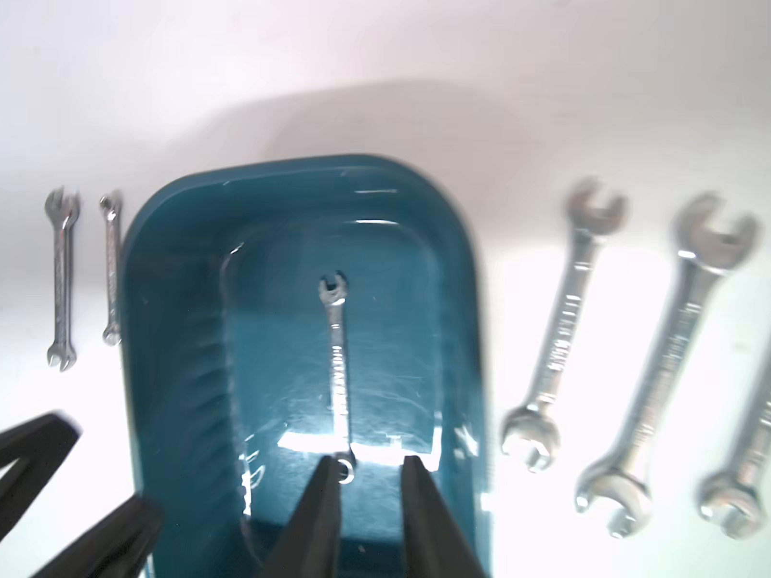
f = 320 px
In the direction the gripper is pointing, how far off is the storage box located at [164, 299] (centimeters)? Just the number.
8.7
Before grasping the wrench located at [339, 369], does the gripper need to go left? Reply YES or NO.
YES
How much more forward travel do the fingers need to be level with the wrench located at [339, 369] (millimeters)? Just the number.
95
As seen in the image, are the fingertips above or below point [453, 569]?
above
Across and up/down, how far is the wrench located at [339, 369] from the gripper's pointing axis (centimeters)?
left: 1.6 / down: 4.4
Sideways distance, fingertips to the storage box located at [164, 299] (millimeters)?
left: 107
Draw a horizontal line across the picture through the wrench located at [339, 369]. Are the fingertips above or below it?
below
